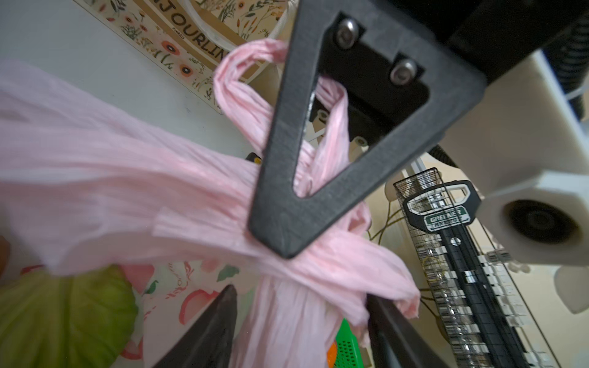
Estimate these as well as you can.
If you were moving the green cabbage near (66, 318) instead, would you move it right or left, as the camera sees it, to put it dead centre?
Right.
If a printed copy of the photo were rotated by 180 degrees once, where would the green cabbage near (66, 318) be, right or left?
Right.
